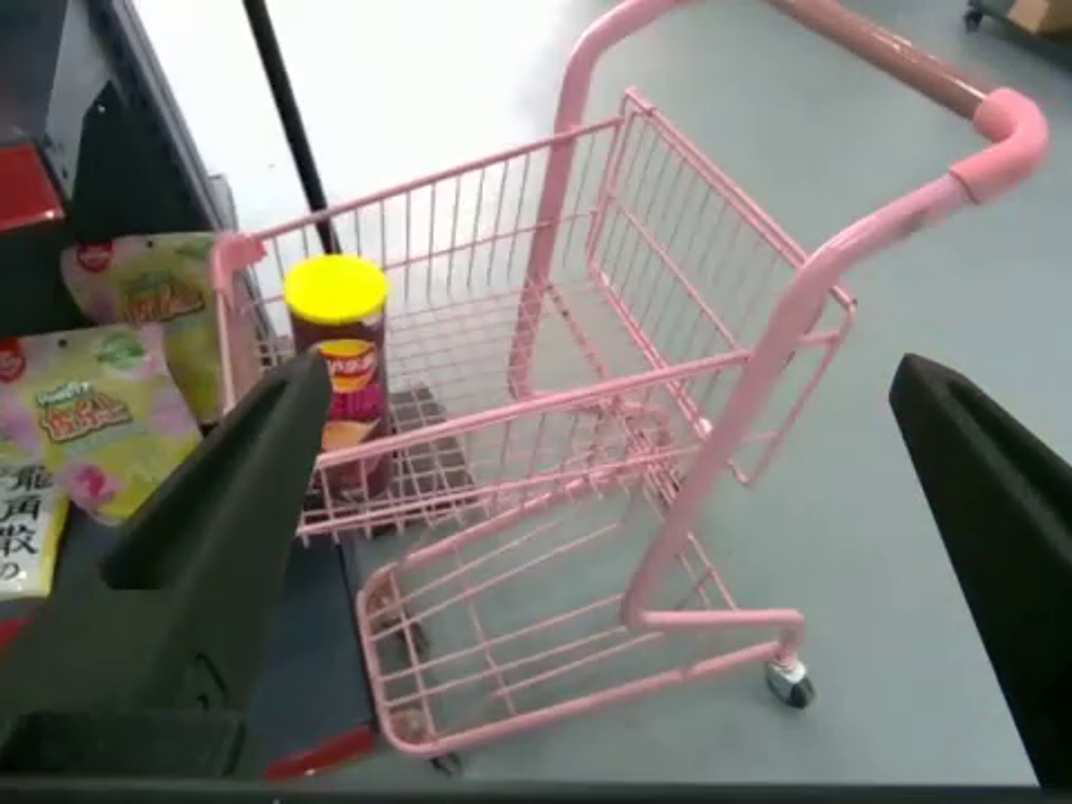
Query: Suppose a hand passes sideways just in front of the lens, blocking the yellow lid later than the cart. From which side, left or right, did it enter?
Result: right
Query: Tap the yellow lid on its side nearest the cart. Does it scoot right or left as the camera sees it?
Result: left
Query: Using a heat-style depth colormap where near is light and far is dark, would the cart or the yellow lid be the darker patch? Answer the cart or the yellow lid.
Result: the cart
